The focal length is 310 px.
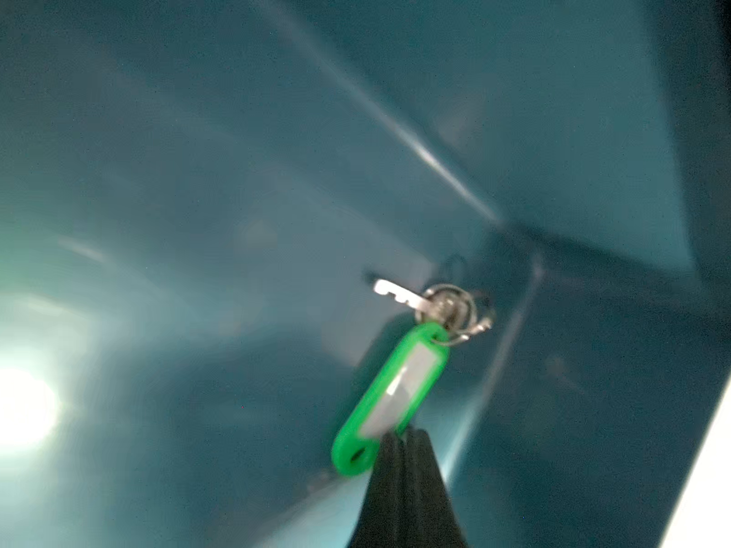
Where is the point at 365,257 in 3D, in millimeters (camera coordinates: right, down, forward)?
(1, -5, 94)

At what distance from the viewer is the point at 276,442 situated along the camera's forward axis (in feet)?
0.309

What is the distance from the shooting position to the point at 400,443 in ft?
0.276

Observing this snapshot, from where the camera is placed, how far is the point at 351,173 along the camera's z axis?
0.084 meters

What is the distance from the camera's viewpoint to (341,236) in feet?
0.289

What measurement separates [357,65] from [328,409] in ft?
0.302

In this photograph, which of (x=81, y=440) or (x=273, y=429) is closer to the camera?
(x=81, y=440)

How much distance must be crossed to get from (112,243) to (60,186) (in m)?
0.012

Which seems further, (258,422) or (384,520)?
(258,422)

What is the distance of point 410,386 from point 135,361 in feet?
0.254

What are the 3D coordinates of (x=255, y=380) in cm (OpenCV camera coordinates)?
(-3.0, 2.8, 8.9)

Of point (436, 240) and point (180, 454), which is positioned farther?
point (436, 240)

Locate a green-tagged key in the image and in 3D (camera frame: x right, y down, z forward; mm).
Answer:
(387, 393), at (8, 38, 103)

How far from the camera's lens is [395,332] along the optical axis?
106mm

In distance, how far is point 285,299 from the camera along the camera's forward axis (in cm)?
8.7

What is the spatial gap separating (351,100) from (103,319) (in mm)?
74

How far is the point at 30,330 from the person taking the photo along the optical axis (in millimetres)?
66

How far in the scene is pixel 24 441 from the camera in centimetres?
6.9
